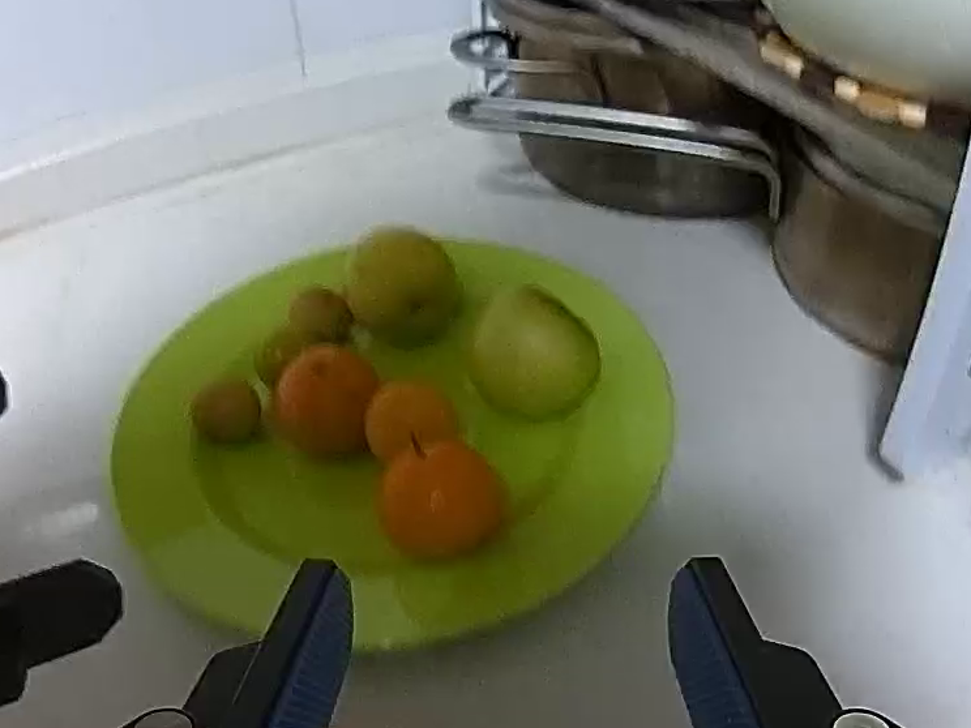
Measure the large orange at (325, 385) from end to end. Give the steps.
Physical size: about 4.2 cm
Endpoints: (312, 455), (334, 345)
Apparent size = sqrt((334 - 312)^2 + (455 - 345)^2) = 112 px
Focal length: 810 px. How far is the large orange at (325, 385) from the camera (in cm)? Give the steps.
Distance = focal length * physical size / apparent size = 810 * 4.2 / 112 = 30.4 cm
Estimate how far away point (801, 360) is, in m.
0.343
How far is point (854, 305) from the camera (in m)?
0.334
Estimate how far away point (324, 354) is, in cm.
29.5
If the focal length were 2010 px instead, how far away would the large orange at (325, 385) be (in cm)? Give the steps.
Distance = focal length * physical size / apparent size = 2010 * 4.2 / 112 = 75.4 cm
